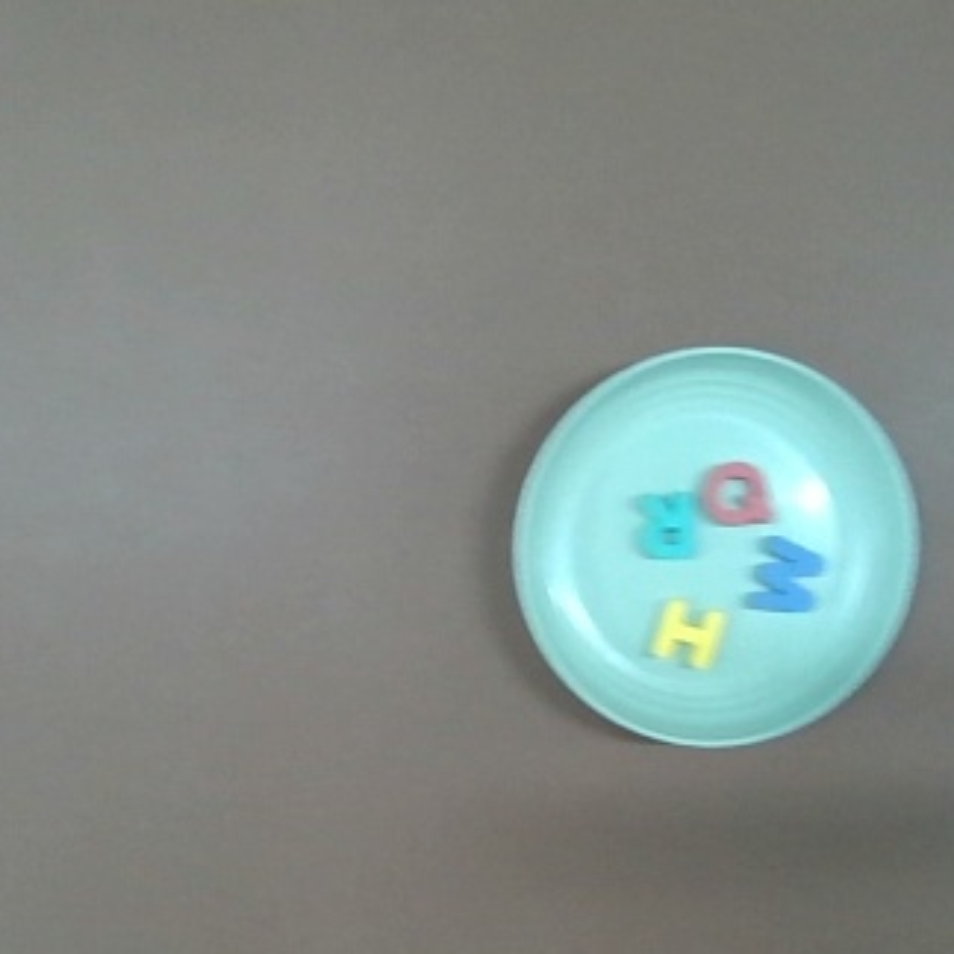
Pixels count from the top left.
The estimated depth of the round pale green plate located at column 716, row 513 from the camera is twenty-three inches.
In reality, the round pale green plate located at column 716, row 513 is eight inches wide.
